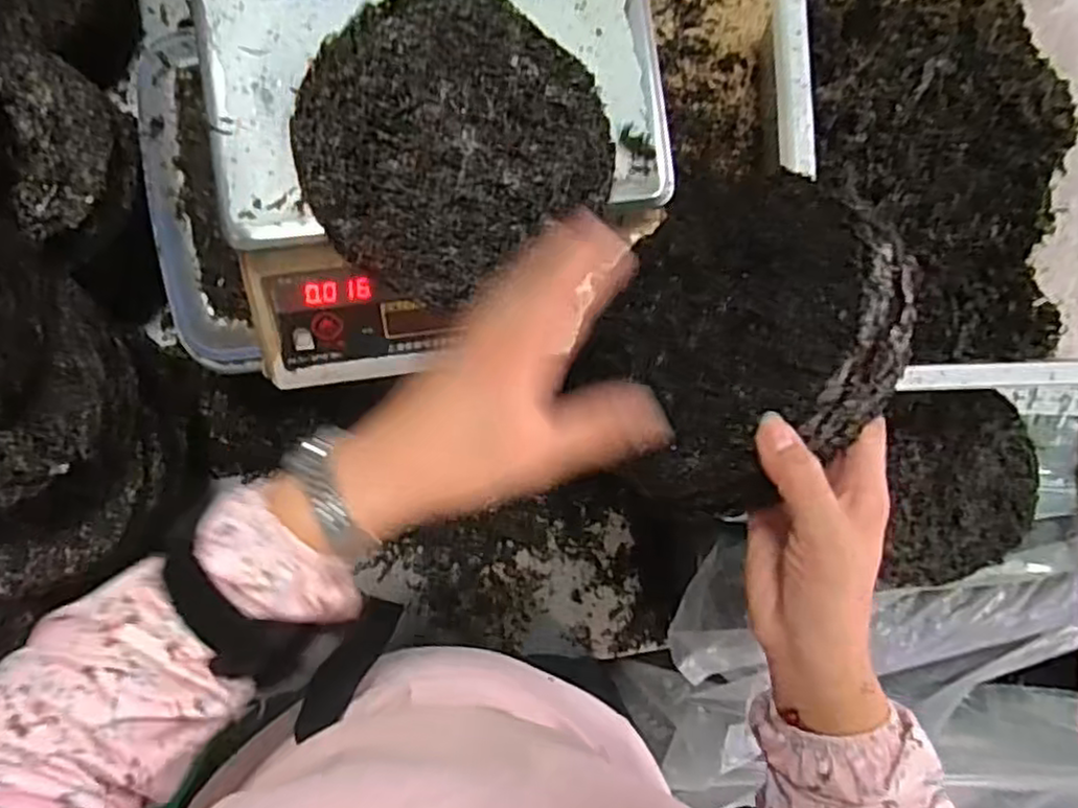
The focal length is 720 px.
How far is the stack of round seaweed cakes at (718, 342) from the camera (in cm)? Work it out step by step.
Endpoints: (841, 188), (661, 505)
Physical size ≈ 21.4 cm
Size in the image = √((841 − 661)² + (505 − 188)²) = 365 px
Depth = focal length × physical size / size in the image = 720 × 21.4 / 365 = 42.2 cm
